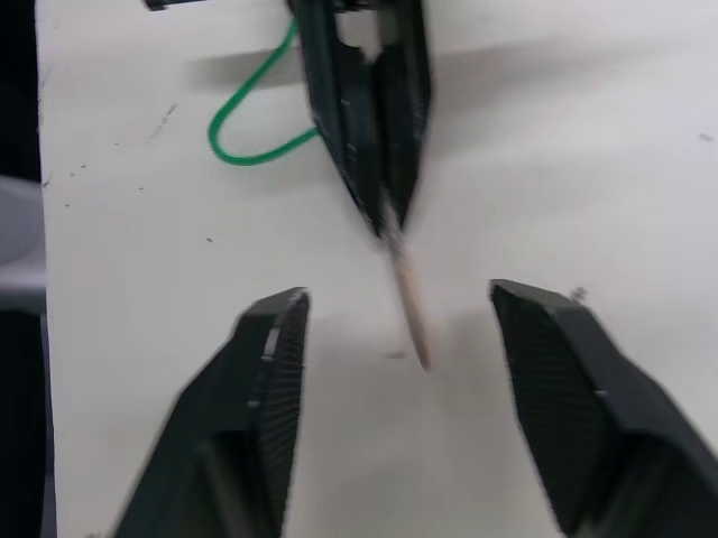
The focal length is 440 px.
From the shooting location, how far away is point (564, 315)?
73 mm

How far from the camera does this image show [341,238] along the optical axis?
5.59 inches

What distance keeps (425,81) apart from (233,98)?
0.255 feet

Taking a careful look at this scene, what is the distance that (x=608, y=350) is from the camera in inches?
2.64

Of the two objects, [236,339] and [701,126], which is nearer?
[236,339]

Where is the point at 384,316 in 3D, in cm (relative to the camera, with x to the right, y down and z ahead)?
(0.8, 1.5, 13.4)

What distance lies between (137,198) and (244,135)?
0.043 meters

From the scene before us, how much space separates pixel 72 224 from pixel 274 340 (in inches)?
4.44

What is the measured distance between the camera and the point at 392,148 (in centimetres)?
11.9

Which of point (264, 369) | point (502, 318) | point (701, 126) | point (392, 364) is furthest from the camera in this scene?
point (701, 126)

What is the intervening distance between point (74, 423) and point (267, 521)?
88 millimetres

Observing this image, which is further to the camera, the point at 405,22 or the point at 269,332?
the point at 405,22

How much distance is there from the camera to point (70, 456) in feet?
0.402

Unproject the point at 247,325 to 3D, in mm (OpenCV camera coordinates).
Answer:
(-19, 10, 77)

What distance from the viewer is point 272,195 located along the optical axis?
5.83 inches

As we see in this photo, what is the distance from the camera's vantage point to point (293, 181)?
0.491 feet

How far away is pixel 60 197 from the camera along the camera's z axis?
14.9 cm

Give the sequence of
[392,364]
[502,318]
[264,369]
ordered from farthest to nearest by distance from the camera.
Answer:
[392,364], [502,318], [264,369]

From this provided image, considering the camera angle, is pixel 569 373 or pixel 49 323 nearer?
pixel 569 373

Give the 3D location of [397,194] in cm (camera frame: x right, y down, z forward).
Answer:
(1.1, -2.0, 12.3)

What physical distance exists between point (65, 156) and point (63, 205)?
0.020 metres

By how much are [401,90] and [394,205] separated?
0.031 meters

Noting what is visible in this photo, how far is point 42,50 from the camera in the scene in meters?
0.172
